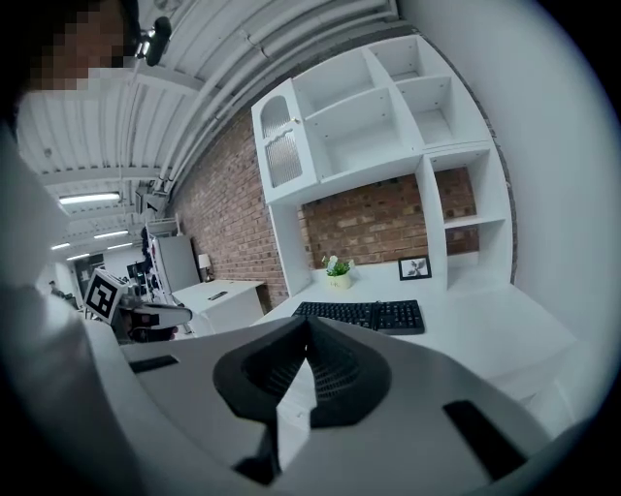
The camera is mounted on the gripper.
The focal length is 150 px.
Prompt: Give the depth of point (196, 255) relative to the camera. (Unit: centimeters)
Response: Around 210.7 cm.

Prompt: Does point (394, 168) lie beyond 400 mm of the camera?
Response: yes

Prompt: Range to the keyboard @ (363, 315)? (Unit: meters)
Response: Maybe 0.416 m.

